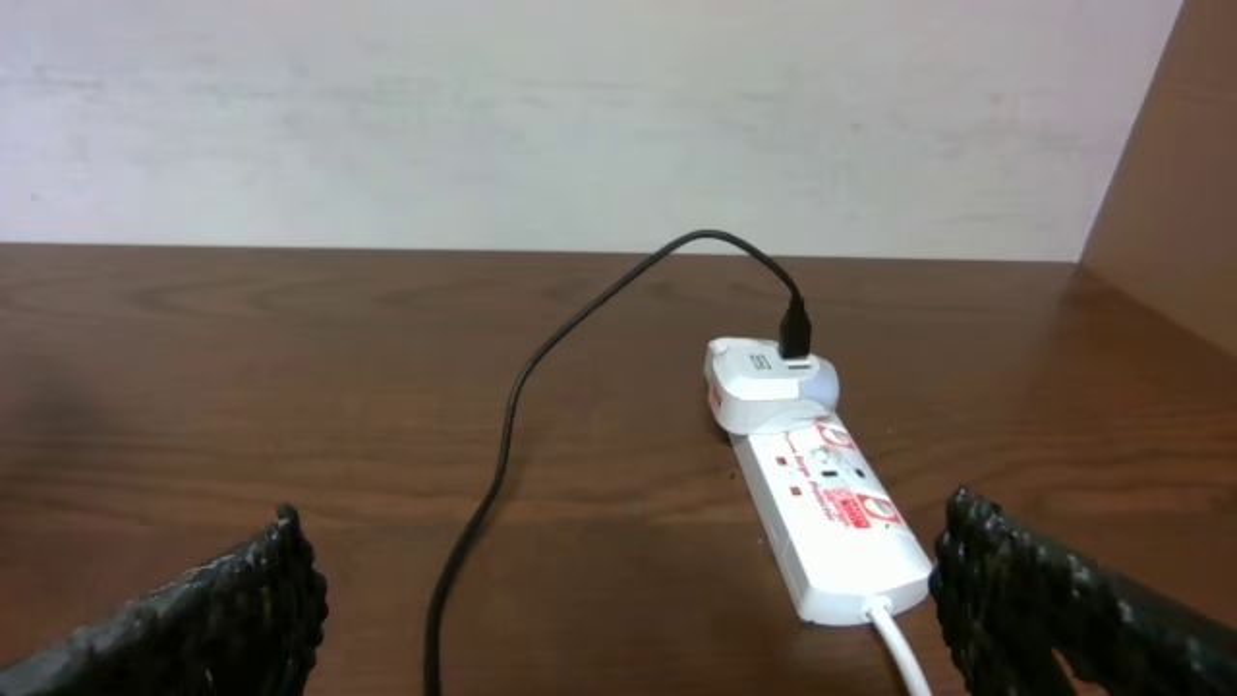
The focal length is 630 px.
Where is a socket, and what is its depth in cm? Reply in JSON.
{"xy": [822, 505], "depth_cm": 29.8}
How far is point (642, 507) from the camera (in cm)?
32.8
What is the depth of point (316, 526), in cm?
30.6
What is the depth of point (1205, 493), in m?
0.359
